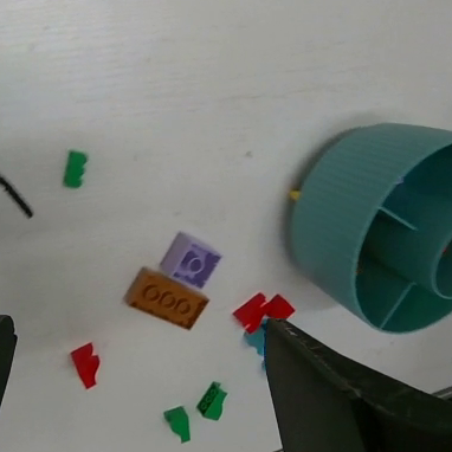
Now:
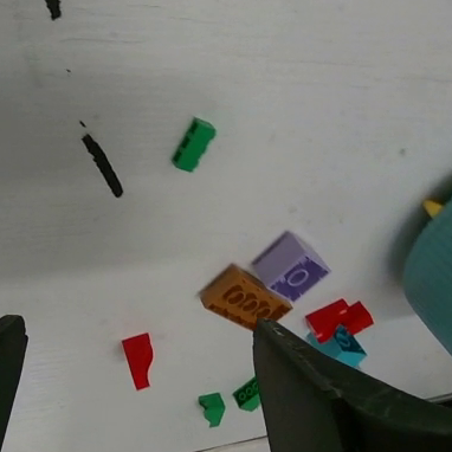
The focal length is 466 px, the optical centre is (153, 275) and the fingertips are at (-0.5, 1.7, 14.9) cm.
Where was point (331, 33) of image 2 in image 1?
[150, 77]
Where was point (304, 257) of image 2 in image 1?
[192, 246]
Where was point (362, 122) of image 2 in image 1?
[203, 135]
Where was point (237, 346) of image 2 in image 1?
[178, 346]
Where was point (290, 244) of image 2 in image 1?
[183, 241]
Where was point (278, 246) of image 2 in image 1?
[174, 245]
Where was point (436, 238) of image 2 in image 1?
[307, 219]
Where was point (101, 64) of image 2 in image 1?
out of view
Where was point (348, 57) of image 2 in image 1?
[170, 91]
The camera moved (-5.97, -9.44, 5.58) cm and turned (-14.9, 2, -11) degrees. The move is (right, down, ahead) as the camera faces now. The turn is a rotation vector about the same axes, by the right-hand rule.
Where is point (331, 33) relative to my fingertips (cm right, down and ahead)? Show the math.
In image 1: (150, 77)
Lens distortion: small
Corrected for the turn = (150, 77) rotated by (14.9, -2, 11) degrees = (189, -85)
Shift in x = 189 − 331 = -142 px
Pixels from centre = 189 − 153 = 36 px
Depth = (focal length × move right − pixels from centre × move ahead) ÷ shift = (466 × (-5.97) − 36 × 5.58) ÷ (-142) = (-2782.02 − 200.88) ÷ (-142) = -2982.9 ÷ (-142) = 21.0 cm
Right of the camera ≈ 8.2 cm
Down from the camera ≈ -11.0 cm
Offset = (right, down, depth) − fingertips = (8.2, -11.0, 21.0) − (-0.5, 1.7, 14.9) = (8.7, -12.7, 6.1) cm
Between the fingers? no
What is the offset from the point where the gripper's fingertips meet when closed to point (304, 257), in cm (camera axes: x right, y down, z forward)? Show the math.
In image 1: (192, 246)
Lens distortion: small
Corrected for the turn = (192, 246) rotated by (14.9, -2, 11) degrees = (194, 127)
Shift in y = 127 − 257 = -130 px
Pixels from centre = 127 − 275 = -148 px
Depth = (focal length × move down − pixels from centre × move ahead) ÷ shift = (466 × (-9.44) − (-148) × 5.58) ÷ (-130) = (-4399.04 − (-825.84)) ÷ (-130) = -3573.2 ÷ (-130) = 27.5 cm
Right of the camera = (x − centre x) × depth ÷ focal length = (304 − 153) × 27.5 ÷ 466 = 8.9 cm
Down from the camera = (y − centre y) × depth ÷ focal length = (257 − 275) × 27.5 ÷ 466 = -1.1 cm
Offset = (right, down, depth) − fingertips = (8.9, -1.1, 27.5) − (-0.5, 1.7, 14.9) = (9.4, -2.8, 12.6) cm
Between the fingers? no
